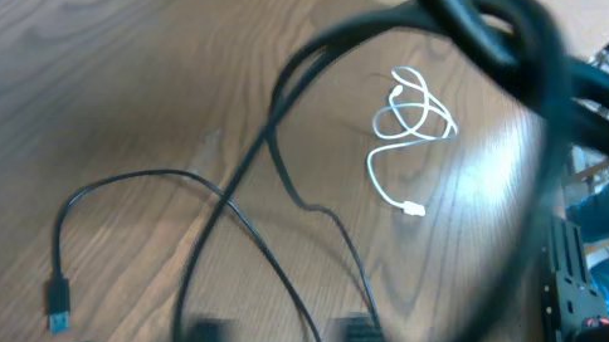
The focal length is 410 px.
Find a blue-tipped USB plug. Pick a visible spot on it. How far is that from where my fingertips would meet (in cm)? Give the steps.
Where the fingertips would meet: at (278, 336), depth ≈ 9.5 cm
Blue-tipped USB plug: at (57, 287), depth ≈ 32.1 cm
Ahead = object depth - fingertip depth = 32.1 - 9.5 = 22.6 cm
Right of the fingertips ≈ -17.7 cm
Down from the fingertips ≈ 4.2 cm
Straight-line distance = √(ahead² + right² + down²) = √(22.6² + (-17.7)² + 4.2²) = 29.0 cm
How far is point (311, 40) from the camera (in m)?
0.61
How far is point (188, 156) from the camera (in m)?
0.44
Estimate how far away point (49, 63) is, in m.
0.44
